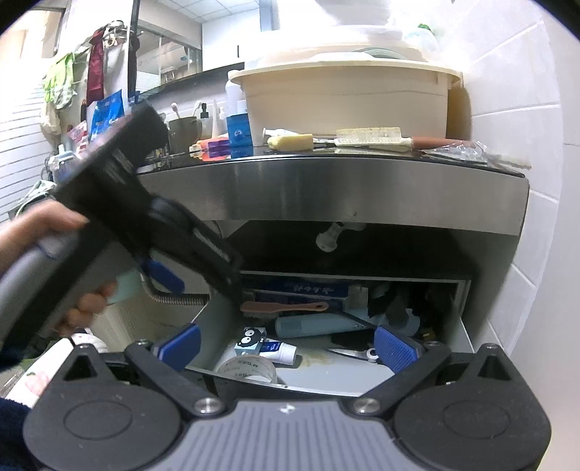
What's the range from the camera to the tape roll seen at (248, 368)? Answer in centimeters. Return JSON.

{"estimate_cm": 38.9}

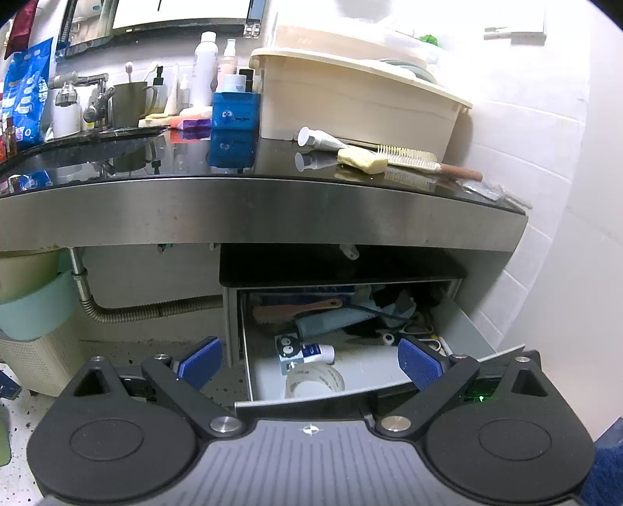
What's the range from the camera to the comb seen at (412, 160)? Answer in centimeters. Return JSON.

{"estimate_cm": 41.3}

